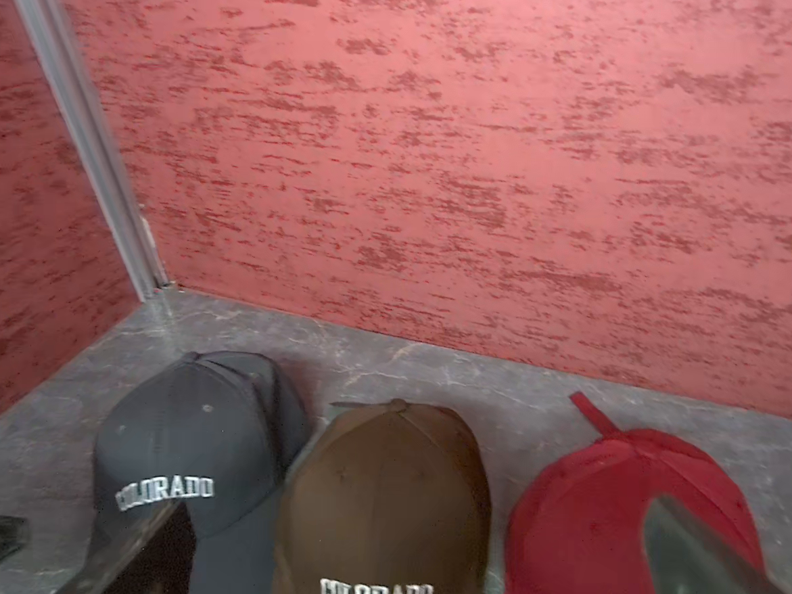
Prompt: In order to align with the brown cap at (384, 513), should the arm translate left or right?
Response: Left

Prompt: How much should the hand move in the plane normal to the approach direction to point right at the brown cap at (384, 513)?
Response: Left 2.7 centimeters, down 19.3 centimeters

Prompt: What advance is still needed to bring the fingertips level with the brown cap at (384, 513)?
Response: 14.7 centimeters

